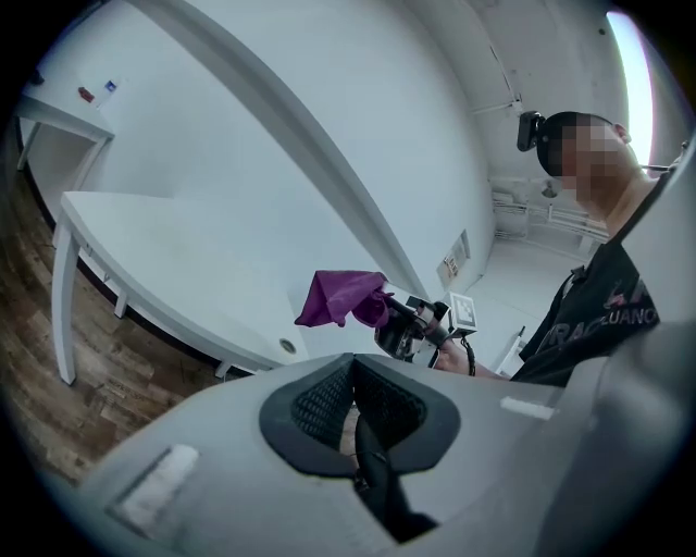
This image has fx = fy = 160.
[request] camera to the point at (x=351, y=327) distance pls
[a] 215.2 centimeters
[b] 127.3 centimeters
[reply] b
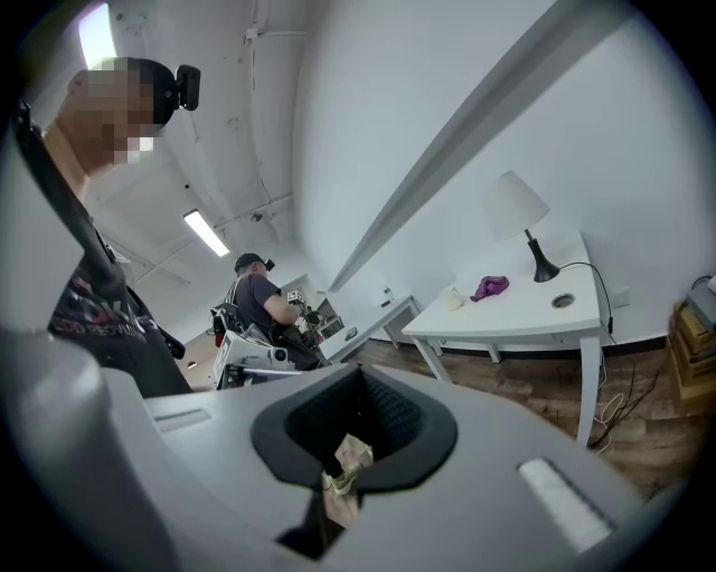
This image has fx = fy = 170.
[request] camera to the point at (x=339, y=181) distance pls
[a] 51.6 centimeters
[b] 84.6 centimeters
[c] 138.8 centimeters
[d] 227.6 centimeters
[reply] c
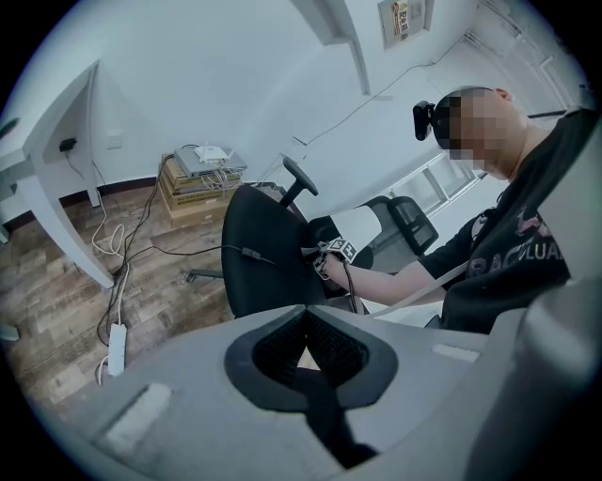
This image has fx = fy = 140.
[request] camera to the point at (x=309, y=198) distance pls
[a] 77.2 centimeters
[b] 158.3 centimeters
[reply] b
